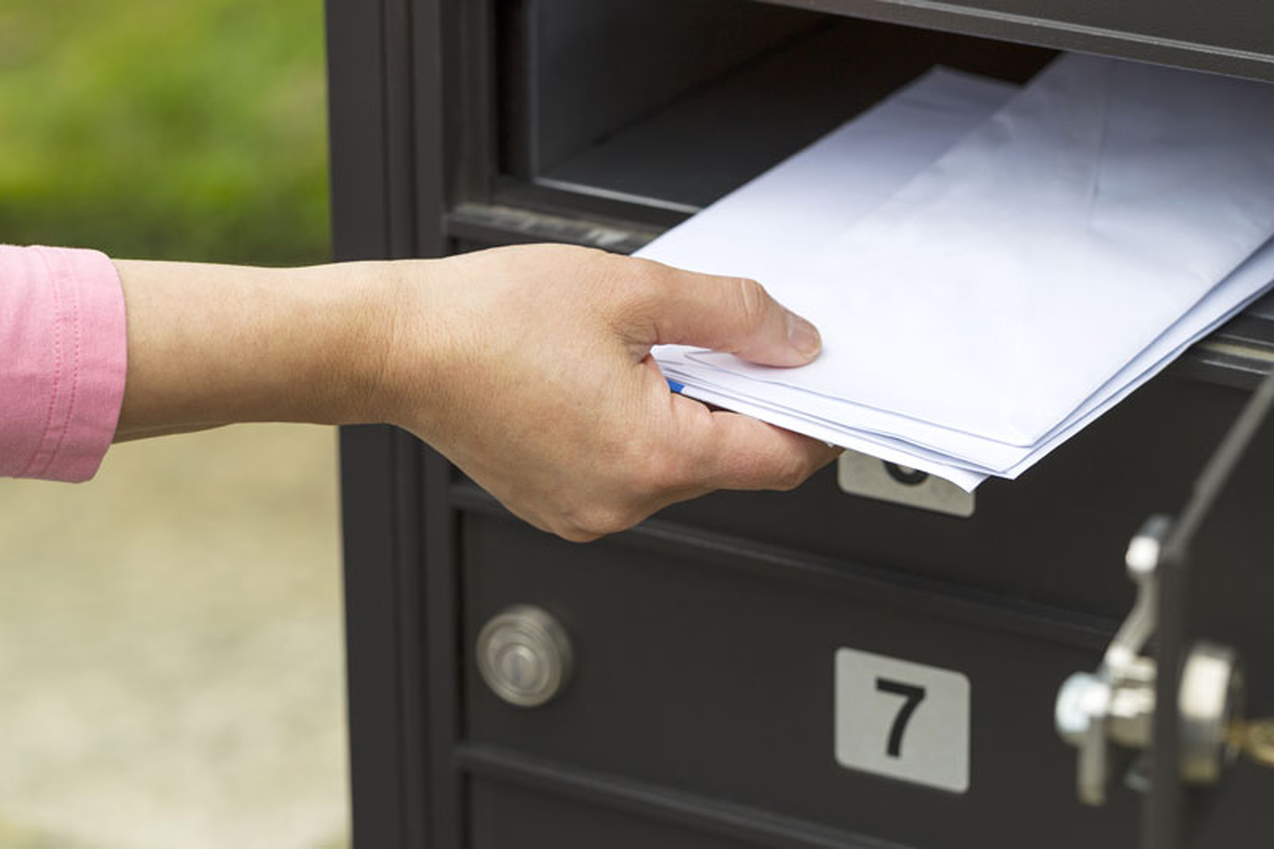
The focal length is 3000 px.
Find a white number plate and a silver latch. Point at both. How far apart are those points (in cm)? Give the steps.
White number plate: pixel (902, 720), depth ~ 84.3 cm
Silver latch: pixel (1134, 688), depth ~ 57.4 cm
Gap across the image ~ 3.9 cm
Depth gap = 84.3 - 57.4 = 26.9 cm
Total distance = sqrt(gap across the image**2 + depth gap**2) = sqrt(3.9**2 + 26.9**2) = 27.2 cm
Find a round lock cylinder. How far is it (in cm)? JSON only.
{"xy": [1209, 711], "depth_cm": 55.9}
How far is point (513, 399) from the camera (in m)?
0.758
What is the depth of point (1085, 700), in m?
0.576
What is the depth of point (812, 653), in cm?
85.2
